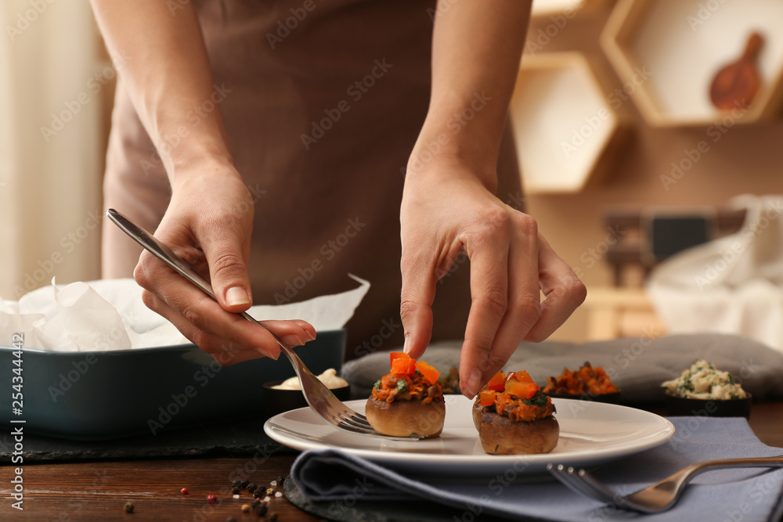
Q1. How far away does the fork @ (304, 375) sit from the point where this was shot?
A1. 58.2 centimetres

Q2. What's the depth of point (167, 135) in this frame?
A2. 68.3 centimetres

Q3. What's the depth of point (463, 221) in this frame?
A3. 58.7 centimetres

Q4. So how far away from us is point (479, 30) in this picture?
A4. 70.7 centimetres

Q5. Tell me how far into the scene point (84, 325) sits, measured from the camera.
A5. 60.9 centimetres

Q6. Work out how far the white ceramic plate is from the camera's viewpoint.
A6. 56.8 centimetres

